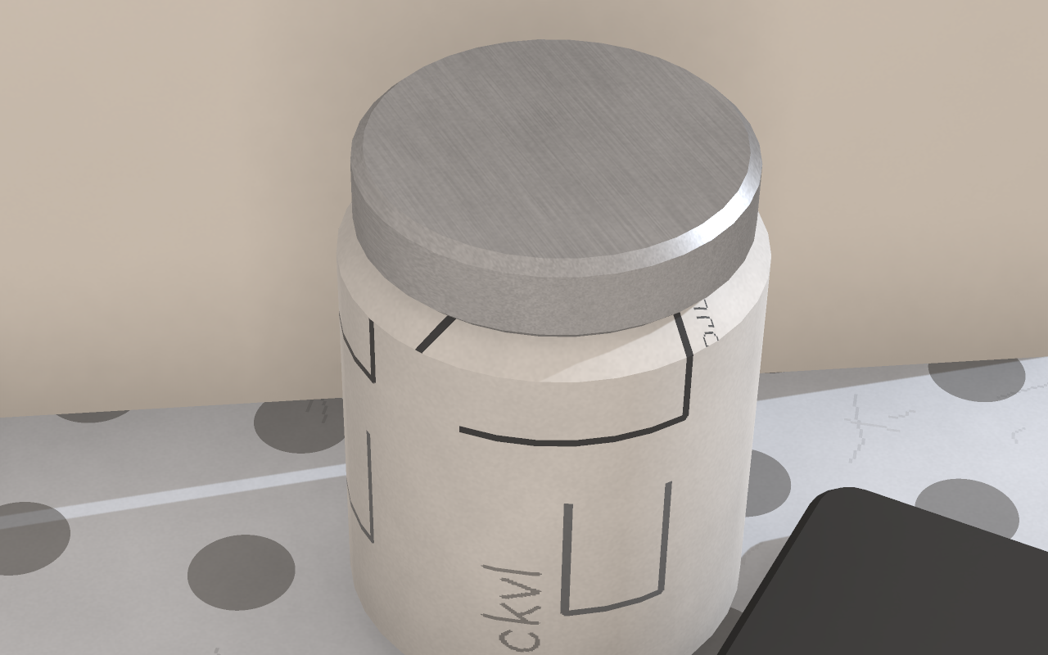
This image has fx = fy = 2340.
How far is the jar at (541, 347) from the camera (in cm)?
38.4
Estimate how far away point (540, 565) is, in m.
0.381
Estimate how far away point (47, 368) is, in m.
0.459
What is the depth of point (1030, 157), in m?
0.452
